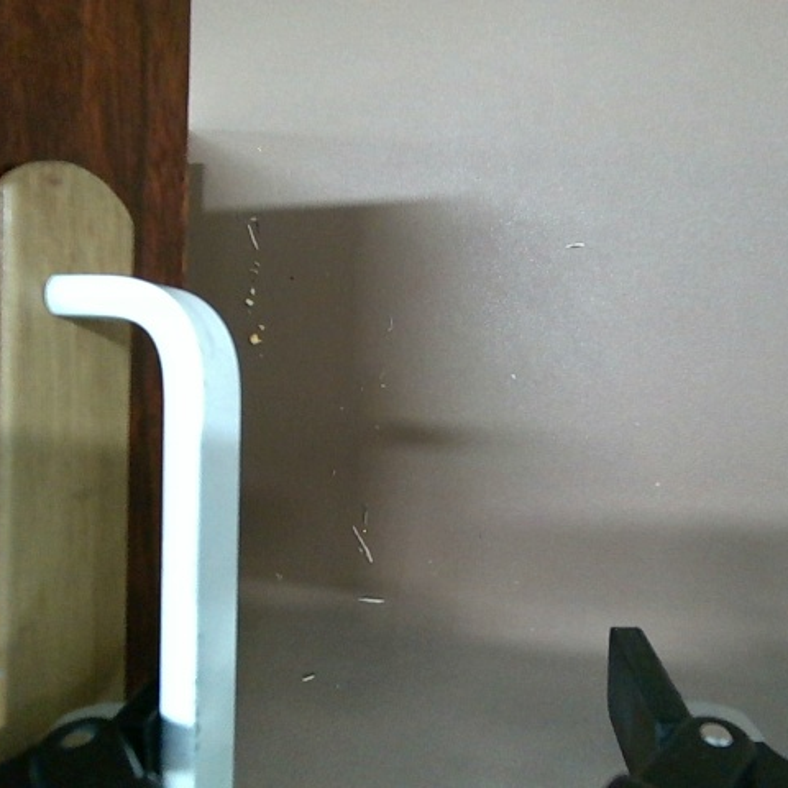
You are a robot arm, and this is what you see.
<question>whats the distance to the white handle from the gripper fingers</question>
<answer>My estimate: 10.0 cm.</answer>
